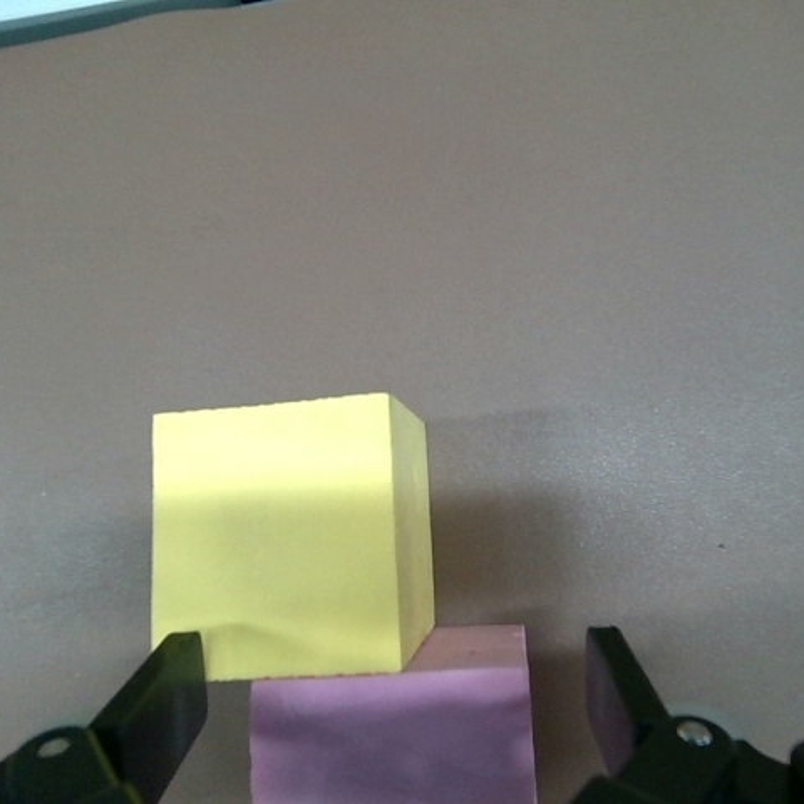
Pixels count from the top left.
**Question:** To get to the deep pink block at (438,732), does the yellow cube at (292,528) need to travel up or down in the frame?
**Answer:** Down

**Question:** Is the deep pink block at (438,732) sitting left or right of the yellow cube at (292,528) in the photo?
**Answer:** Right

